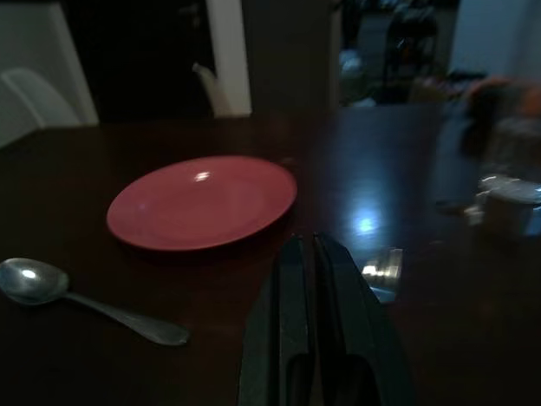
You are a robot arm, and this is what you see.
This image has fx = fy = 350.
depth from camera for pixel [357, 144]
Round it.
Approximately 51 cm
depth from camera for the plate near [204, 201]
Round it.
Approximately 39 cm
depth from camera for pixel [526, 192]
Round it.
Approximately 29 cm
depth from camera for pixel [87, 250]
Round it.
Approximately 33 cm
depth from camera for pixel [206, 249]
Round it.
Approximately 29 cm
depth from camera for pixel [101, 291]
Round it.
Approximately 28 cm
